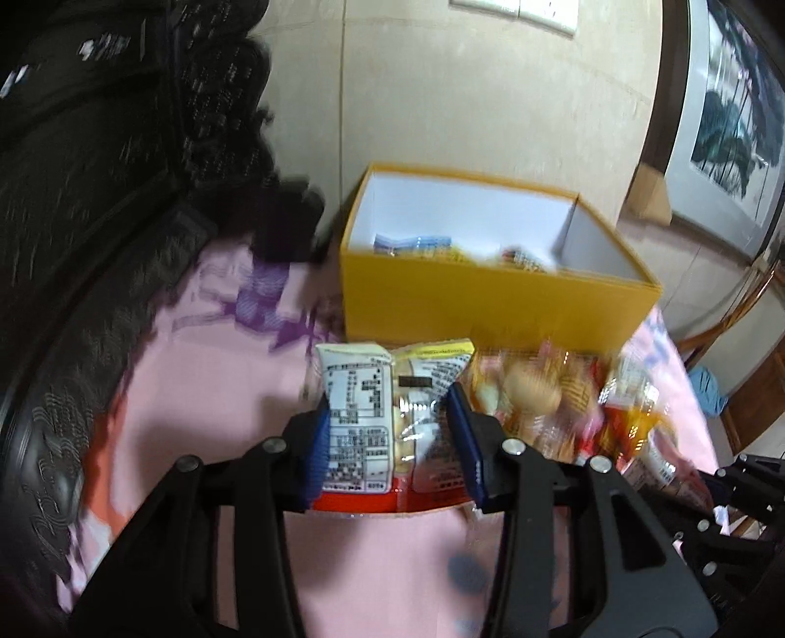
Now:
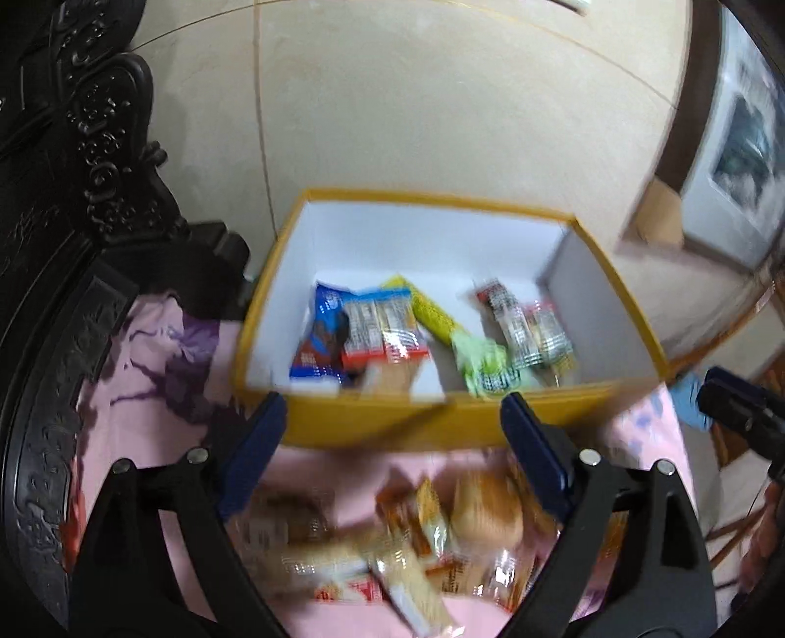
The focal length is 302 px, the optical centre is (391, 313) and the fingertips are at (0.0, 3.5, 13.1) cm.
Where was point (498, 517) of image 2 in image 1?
[539, 377]
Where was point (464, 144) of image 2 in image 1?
[491, 135]
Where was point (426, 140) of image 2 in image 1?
[462, 131]
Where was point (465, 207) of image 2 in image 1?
[493, 185]
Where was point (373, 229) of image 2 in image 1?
[422, 198]
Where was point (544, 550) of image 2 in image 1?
[581, 431]
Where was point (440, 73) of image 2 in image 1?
[472, 81]
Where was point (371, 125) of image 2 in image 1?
[423, 117]
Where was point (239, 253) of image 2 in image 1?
[318, 204]
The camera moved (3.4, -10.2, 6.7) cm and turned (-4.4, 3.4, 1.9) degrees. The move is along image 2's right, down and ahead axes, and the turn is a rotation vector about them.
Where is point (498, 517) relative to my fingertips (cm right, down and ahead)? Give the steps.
Same point in image 1: (539, 377)
Lens distortion: too large to triangulate
Estimated depth ≈ 15.0 cm
Right of the camera ≈ 6.7 cm
Down from the camera ≈ 13.0 cm
From the fingertips = (right, down, depth) - fingertips = (6.7, 13.0, 15.0) - (0.0, 3.5, 13.1) = (6.7, 9.5, 1.9) cm
Between the fingers? no
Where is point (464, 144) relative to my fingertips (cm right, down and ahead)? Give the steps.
Same point in image 1: (491, 135)
Lens distortion: too large to triangulate
Estimated depth ≈ 26.1 cm
Right of the camera ≈ 7.3 cm
Down from the camera ≈ -16.9 cm
From the fingertips = (right, down, depth) - fingertips = (7.3, -16.9, 26.1) - (0.0, 3.5, 13.1) = (7.3, -20.4, 13.0) cm
Between the fingers? no
